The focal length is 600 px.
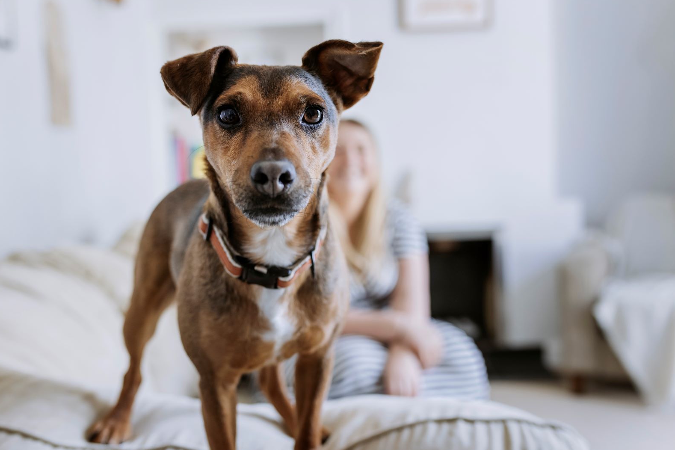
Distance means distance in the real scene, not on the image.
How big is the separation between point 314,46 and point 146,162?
321 centimetres

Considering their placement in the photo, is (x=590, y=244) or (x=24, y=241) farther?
(x=590, y=244)

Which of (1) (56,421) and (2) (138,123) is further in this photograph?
(2) (138,123)

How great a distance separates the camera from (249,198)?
75 centimetres

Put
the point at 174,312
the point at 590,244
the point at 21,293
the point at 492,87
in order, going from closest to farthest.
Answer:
the point at 21,293, the point at 174,312, the point at 590,244, the point at 492,87

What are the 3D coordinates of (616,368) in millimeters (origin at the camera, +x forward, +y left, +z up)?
(3114, -1429, -736)

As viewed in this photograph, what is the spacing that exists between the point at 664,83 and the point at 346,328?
3.55m

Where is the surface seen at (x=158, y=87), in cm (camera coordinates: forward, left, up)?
(407, 122, 94)

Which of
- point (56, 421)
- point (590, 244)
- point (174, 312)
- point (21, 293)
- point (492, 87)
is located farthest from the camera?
point (492, 87)

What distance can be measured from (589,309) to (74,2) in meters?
2.94

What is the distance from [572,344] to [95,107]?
2725 millimetres

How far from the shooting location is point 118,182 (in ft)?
10.8

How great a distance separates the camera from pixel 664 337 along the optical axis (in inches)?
111

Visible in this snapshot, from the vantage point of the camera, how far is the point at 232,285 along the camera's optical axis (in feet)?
2.81

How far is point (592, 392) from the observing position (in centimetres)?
324

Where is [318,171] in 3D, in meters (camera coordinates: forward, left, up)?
(0.84, 0.03, 0.07)

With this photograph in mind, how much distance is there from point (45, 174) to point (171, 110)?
7.02 ft

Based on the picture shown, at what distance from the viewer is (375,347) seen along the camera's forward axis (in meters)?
1.75

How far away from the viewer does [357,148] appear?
1.88 meters

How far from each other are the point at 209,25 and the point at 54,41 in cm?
176

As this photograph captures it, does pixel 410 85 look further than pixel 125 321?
Yes

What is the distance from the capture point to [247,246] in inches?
33.9

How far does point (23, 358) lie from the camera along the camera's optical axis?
1.32 m
